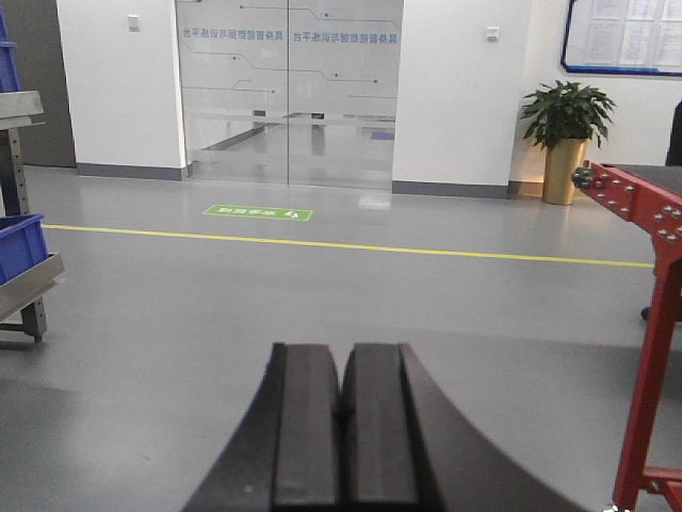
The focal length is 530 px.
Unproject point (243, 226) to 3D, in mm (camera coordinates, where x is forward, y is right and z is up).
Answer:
(3338, -621, 91)

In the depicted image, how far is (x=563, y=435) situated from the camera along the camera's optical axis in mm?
1525

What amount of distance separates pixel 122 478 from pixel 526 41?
381.4cm

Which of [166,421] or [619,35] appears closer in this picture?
[166,421]

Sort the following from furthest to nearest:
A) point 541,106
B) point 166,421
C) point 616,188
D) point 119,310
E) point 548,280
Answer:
1. point 541,106
2. point 548,280
3. point 119,310
4. point 166,421
5. point 616,188

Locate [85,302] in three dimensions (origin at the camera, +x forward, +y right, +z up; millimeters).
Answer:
(2257, -1085, -259)

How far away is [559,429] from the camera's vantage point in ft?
5.085

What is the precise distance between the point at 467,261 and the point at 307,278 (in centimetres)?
88.6

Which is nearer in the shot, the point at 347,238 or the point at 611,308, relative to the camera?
the point at 611,308

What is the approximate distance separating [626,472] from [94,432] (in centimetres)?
135.1

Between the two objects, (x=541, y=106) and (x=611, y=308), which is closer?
(x=611, y=308)

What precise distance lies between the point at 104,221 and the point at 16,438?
7.042ft

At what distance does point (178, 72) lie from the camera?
14.188 ft

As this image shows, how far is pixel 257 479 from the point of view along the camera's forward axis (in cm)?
8.0

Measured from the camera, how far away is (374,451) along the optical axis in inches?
3.45

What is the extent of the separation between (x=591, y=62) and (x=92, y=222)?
12.461 ft

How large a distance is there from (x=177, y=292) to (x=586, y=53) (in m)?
3.554

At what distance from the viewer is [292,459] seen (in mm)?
85

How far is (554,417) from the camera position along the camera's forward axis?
62.92 inches

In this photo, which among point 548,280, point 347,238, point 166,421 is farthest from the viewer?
point 347,238

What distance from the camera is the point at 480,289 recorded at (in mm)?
2500

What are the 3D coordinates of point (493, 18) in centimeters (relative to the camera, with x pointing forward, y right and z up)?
(389.1, 110.9, 162.7)

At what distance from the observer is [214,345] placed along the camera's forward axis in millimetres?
1946
